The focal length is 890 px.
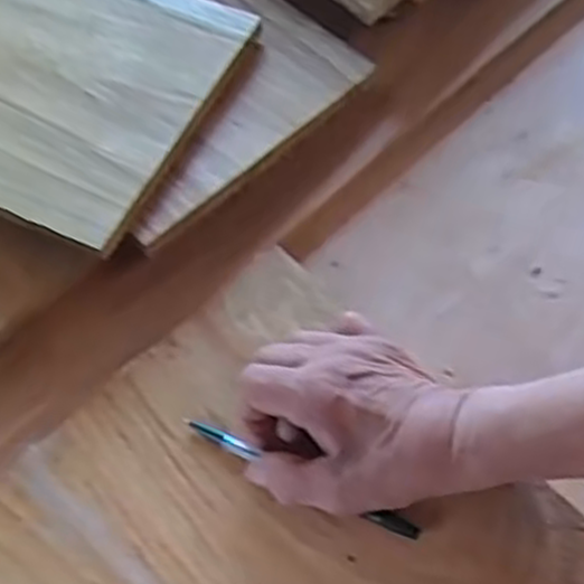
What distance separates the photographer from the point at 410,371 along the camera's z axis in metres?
0.50

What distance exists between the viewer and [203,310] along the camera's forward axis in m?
0.57

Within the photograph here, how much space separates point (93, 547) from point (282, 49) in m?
0.36

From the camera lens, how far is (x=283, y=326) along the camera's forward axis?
1.858ft

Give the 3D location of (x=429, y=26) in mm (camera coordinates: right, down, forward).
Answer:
(98, -189, 655)

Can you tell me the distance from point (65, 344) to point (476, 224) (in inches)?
10.99

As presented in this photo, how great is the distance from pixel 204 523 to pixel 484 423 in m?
0.17

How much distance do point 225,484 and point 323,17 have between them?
34.7 cm

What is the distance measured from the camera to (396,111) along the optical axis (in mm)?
629

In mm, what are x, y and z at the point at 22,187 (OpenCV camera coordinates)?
(-171, -66, 572)

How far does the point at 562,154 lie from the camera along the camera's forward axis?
2.039 ft

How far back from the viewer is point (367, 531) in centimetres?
49.4

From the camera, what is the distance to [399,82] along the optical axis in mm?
635

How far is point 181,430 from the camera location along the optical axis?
1.750ft

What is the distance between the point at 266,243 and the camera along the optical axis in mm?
594

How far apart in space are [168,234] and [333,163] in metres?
0.13

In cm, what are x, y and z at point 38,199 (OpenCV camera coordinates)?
(-16.0, -5.7, 56.6)
